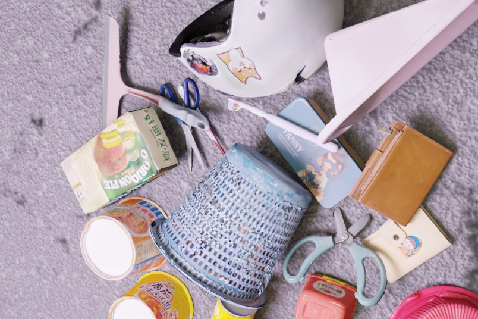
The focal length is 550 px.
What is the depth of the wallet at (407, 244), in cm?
85.4
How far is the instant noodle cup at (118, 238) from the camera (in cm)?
102.1
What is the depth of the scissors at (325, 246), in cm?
86.4
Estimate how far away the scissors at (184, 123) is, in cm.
96.4
